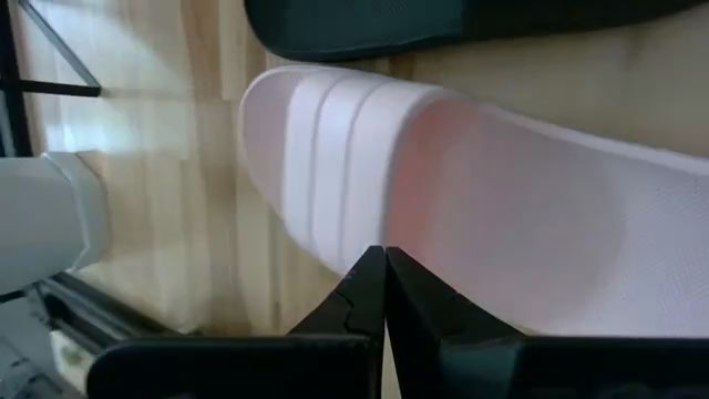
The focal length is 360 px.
If the pale pink slide at (550,215) were moved to the other side of the black slide at (324,31), which way would it travel in the picture, right or left? left
In standard pixel coordinates, does the black slide at (324,31) have a smaller x-coordinate than the pale pink slide at (550,215)? yes
